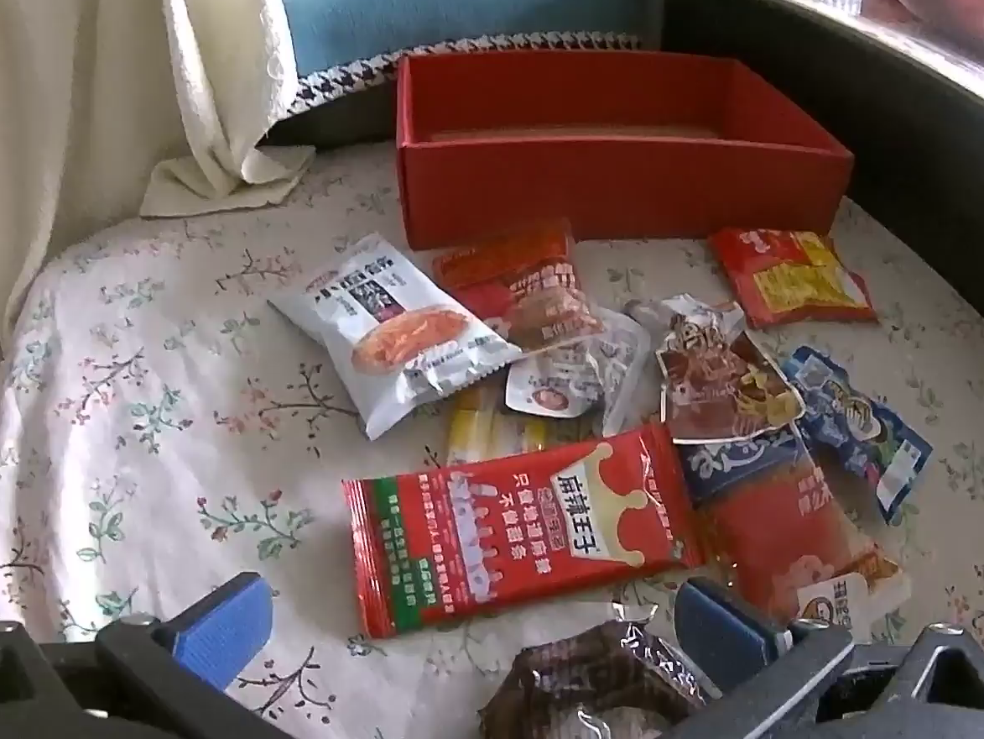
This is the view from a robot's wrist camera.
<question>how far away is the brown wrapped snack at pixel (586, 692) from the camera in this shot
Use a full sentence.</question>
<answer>Looking through the camera, the brown wrapped snack at pixel (586, 692) is about 7.8in away.</answer>
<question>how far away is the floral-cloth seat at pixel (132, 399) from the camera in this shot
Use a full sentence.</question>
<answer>Looking through the camera, the floral-cloth seat at pixel (132, 399) is about 11.3in away.</answer>
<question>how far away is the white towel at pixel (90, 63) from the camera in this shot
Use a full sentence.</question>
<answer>Looking through the camera, the white towel at pixel (90, 63) is about 12.4in away.</answer>
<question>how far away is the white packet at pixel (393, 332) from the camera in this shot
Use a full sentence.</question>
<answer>Looking through the camera, the white packet at pixel (393, 332) is about 10.6in away.</answer>
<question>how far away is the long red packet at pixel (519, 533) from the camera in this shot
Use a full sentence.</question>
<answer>Looking through the camera, the long red packet at pixel (519, 533) is about 9.1in away.</answer>
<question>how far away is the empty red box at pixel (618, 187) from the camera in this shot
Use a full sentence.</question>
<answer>Looking through the camera, the empty red box at pixel (618, 187) is about 13.0in away.</answer>
